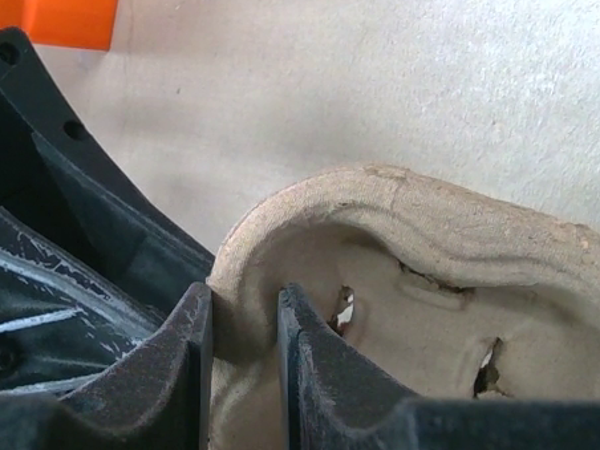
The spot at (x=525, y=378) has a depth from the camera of 0.153 meters.
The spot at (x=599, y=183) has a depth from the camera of 0.205 meters.
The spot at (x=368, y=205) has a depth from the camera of 0.126 meters.
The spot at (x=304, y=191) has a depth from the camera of 0.131 meters.
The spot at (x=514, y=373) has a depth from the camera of 0.154 meters.
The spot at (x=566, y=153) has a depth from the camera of 0.210 meters.
